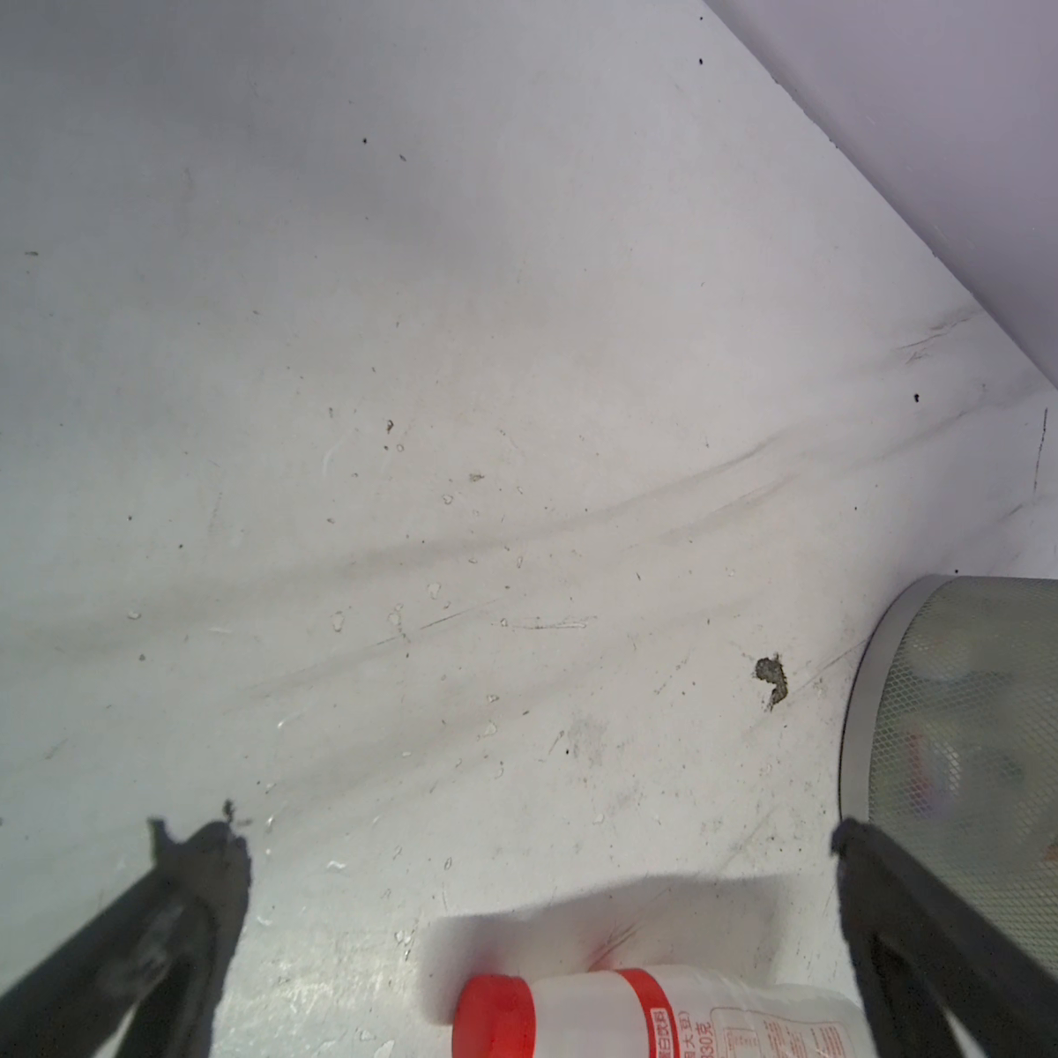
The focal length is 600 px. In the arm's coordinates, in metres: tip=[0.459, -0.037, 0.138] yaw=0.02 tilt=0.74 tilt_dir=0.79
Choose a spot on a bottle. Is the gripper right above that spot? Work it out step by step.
Bottle: pixel (663, 1011)
Spot straight below the gripper: (354, 694)
Offset right in the image: about 0.105 m
Offset up in the image: about -0.118 m
Image right, in the arm's axes = (cos(yaw), sin(yaw)) = (cos(0.02), sin(0.02)) = (1.000, 0.020)
Image up, in the arm's axes = (-sin(yaw), cos(yaw)) = (-0.020, 1.000)
Move = offset right * image right + offset up * image up = 0.105 * (1.000, 0.020) + (-0.118) * (-0.020, 1.000) = (0.107, -0.116) m
Target = tip + move = (0.459, -0.037) + (0.107, -0.116) = (0.566, -0.153) m
Distance to move = sqrt(0.107^2 + (-0.116)^2) = 0.158 m
Lined up (within 0.02 m)? 0.158 >= 0.02, so no
